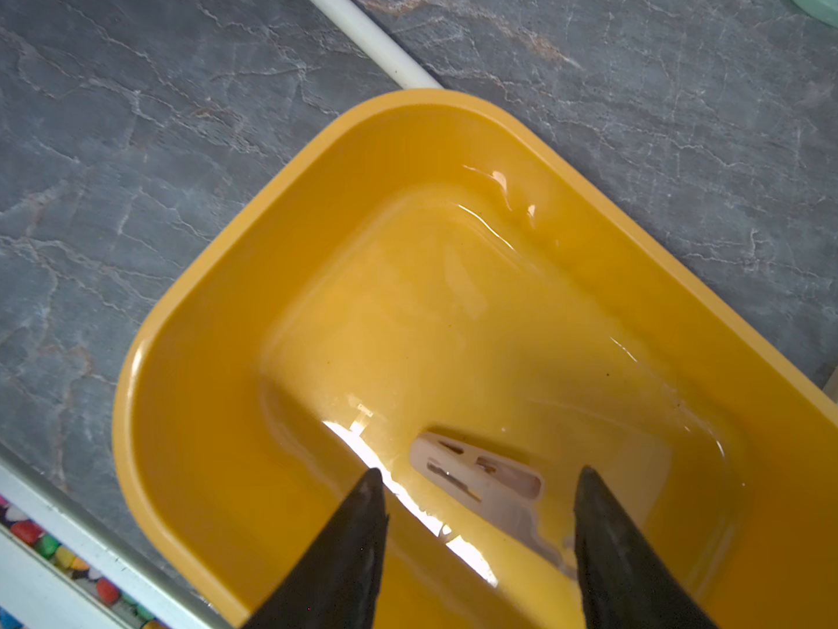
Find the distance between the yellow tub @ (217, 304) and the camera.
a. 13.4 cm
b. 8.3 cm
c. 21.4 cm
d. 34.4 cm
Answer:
a.
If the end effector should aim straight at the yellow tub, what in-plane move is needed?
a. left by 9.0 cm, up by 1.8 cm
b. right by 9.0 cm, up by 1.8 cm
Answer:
a.
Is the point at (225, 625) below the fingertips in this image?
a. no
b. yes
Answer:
b.
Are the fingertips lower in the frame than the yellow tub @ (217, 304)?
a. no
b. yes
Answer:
b.
